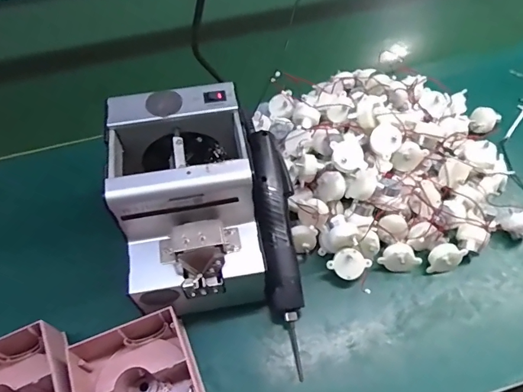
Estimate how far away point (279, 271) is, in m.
0.411
